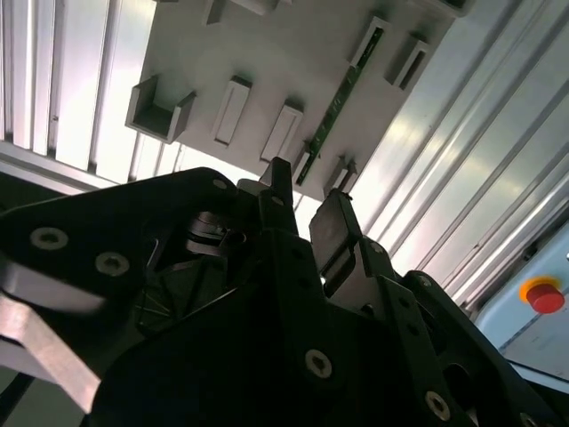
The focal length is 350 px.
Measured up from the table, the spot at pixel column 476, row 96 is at 0.00 m.
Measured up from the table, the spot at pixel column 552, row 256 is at 0.03 m.
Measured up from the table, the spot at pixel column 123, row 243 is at 0.25 m.
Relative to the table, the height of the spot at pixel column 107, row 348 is 0.27 m.
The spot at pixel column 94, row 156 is 0.00 m above the table.
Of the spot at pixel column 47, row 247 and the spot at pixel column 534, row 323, the spot at pixel column 47, row 247 is higher.
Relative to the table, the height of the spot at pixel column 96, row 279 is 0.26 m.
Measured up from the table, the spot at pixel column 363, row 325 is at 0.24 m.
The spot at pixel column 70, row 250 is 0.25 m above the table.
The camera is 0.31 m above the table.
